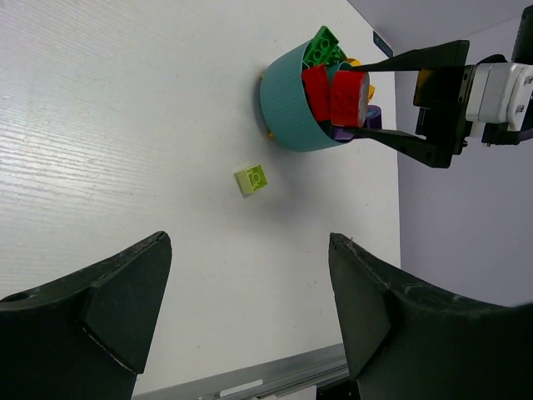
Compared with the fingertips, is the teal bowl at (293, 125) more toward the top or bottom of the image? top
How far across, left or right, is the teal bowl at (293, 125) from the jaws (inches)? right: 1.9 inches
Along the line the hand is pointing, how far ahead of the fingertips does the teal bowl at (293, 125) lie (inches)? 10.8 inches
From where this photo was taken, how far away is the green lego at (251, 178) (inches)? 17.0 inches
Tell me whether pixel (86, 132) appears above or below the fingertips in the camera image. above
